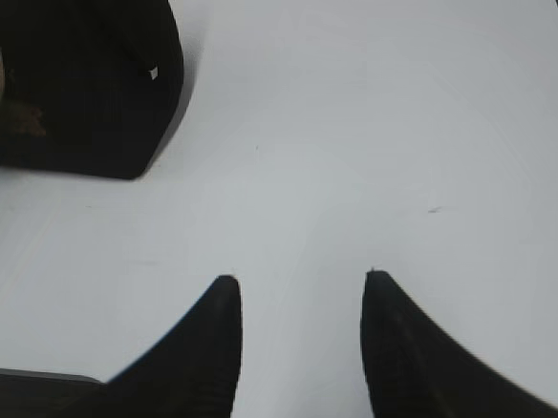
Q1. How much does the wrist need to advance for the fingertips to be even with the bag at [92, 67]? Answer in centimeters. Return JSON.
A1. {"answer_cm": 26.7}

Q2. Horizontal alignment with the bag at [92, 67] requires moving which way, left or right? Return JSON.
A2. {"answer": "left"}

